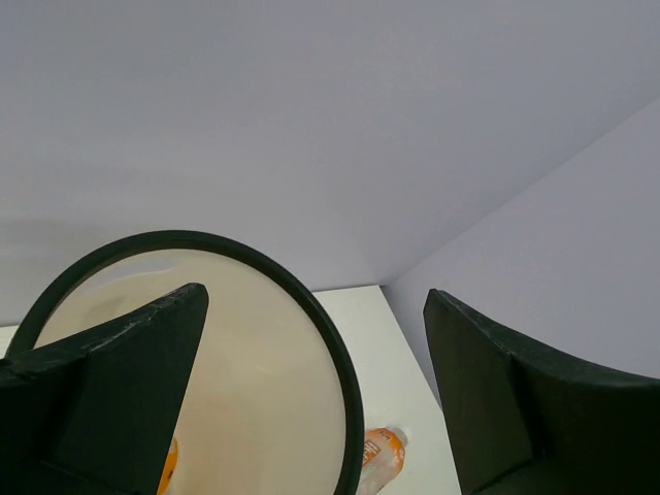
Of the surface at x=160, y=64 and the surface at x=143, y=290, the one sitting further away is the surface at x=143, y=290.
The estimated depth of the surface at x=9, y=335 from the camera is 0.370 meters.
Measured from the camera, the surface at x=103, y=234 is 0.326 meters away.
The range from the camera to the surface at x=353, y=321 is 0.693 meters.
